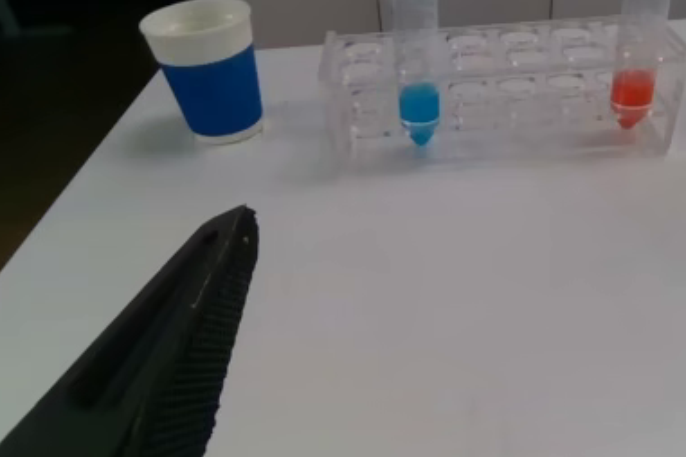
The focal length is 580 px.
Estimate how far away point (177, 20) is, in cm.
43.6
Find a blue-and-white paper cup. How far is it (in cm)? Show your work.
Pixel: (204, 60)
Opposite edges: (192, 1), (210, 140)
Size in the image = sqrt((210 - 192)**2 + (140 - 1)**2) = 140 px
Real size ~ 10.6 cm
Depth = focal length * real size / size in the image = 580 * 10.6 / 140 = 43.9 cm
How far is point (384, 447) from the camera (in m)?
0.25
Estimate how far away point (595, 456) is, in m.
0.24
